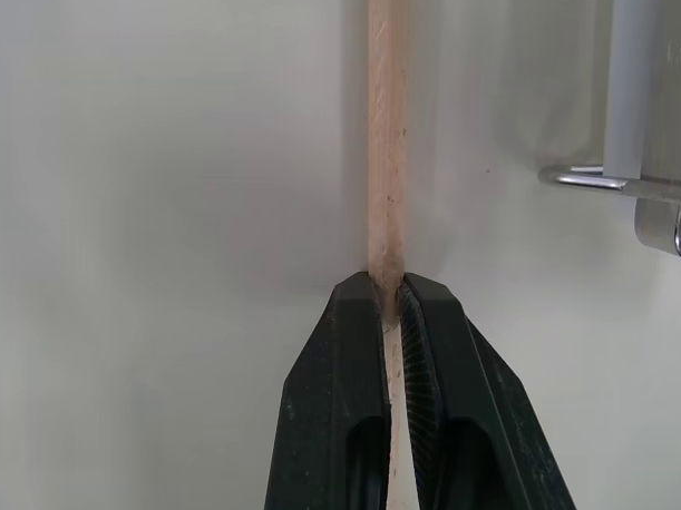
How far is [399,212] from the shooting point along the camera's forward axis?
9.3cm

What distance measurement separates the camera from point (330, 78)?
0.294ft

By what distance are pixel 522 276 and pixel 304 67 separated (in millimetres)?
70

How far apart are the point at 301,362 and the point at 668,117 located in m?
0.078

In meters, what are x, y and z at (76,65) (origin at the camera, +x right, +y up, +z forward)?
(-0.052, 0.037, 0.086)

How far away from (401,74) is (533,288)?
0.200 ft

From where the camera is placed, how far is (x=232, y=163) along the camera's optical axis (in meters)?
0.094

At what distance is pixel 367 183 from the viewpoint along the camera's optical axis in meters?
0.096

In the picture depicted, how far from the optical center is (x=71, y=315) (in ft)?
0.325

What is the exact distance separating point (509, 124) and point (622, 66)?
0.076ft

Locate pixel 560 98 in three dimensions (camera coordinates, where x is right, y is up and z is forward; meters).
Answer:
(0.049, 0.035, 0.098)

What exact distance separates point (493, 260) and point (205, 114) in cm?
7.3

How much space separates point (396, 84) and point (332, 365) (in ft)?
0.187

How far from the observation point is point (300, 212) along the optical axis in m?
0.098

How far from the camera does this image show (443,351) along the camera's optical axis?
0.068 m

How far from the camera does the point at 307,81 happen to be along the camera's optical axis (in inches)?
3.58

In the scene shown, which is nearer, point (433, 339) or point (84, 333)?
point (433, 339)

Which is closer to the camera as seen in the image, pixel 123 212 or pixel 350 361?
pixel 350 361

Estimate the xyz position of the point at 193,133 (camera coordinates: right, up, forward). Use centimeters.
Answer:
(-3.1, 2.5, 9.2)

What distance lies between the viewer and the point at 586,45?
0.096 metres

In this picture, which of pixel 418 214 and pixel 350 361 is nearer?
pixel 350 361
